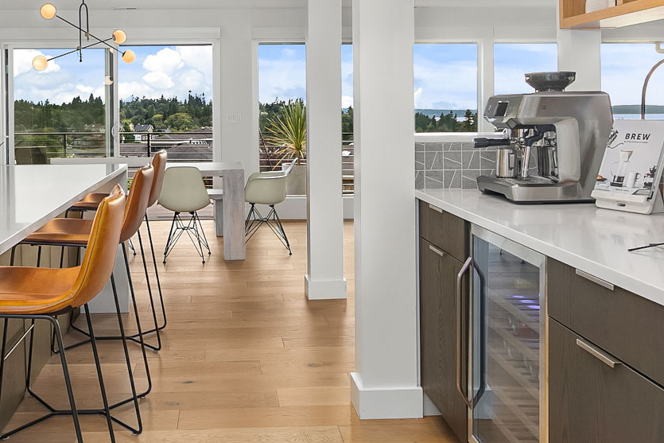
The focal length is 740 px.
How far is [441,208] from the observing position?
8.51 ft

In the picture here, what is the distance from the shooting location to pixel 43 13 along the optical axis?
16.9ft

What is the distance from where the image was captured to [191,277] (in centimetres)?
517

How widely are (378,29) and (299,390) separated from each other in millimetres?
1478

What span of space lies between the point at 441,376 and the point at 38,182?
5.86 ft

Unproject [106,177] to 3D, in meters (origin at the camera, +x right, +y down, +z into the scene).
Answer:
(-1.05, -0.20, 3.32)

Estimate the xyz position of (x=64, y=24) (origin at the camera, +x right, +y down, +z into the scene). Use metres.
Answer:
(-2.92, -2.15, 7.53)

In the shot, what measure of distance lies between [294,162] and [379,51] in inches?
190

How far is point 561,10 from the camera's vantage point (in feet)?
9.38

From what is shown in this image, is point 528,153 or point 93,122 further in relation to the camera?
point 93,122

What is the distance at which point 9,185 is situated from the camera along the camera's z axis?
2.87m

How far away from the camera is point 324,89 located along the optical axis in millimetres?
4697

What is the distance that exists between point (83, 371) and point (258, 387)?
0.79 meters

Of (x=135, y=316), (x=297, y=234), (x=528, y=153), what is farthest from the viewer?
(x=297, y=234)

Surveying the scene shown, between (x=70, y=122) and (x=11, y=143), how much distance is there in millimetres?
702

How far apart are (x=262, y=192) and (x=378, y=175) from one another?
3347mm

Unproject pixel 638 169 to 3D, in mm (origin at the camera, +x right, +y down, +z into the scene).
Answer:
(902, -169, 2331)

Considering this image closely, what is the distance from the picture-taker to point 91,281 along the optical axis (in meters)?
1.70

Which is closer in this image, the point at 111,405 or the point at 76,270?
the point at 76,270

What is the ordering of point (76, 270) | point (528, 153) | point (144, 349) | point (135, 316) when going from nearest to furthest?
point (76, 270) < point (528, 153) < point (144, 349) < point (135, 316)

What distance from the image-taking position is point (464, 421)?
8.04ft

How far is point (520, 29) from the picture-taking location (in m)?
8.47

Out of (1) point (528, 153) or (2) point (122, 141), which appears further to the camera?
(2) point (122, 141)
